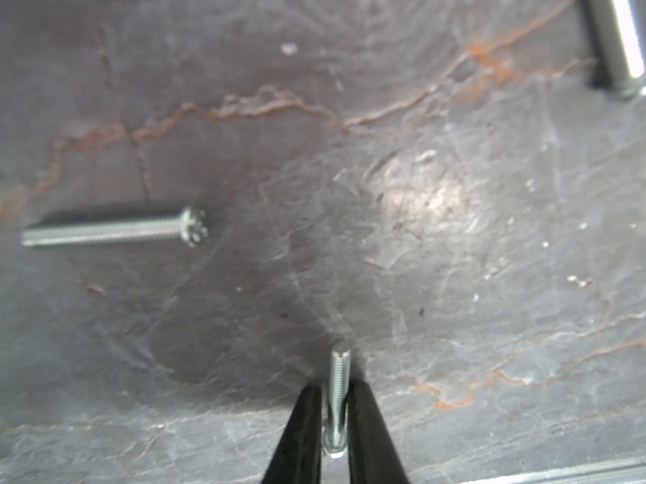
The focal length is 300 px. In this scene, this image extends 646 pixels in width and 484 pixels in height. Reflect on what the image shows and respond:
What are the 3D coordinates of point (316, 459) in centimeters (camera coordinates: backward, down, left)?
(-8.0, 5.3, 0.2)

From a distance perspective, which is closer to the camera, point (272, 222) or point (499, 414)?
point (272, 222)

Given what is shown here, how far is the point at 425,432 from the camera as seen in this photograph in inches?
4.40

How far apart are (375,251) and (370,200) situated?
12 mm

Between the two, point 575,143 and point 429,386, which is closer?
point 575,143

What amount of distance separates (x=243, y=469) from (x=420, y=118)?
4.79 inches

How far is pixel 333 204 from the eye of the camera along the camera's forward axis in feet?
0.200

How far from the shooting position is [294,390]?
90 mm

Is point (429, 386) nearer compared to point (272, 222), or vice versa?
point (272, 222)

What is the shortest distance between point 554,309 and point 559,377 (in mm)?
36

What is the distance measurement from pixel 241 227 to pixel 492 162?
5.3 centimetres

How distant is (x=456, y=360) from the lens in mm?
92

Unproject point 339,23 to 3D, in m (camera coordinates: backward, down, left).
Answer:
(-0.046, -0.032, -0.003)

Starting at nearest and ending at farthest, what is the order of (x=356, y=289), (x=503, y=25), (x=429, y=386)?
(x=503, y=25) → (x=356, y=289) → (x=429, y=386)

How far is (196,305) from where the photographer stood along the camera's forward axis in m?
0.070

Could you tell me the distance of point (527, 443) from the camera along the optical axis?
0.415 feet

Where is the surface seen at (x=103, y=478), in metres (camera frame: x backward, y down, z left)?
(-0.104, 0.074, 0.073)

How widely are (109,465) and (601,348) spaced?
0.541 ft

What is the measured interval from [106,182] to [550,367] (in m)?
0.134

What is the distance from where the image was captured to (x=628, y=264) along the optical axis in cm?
8.0

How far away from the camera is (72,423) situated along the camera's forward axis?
87 millimetres

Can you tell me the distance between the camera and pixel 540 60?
51 mm

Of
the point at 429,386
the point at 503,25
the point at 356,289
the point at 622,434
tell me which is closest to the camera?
the point at 503,25
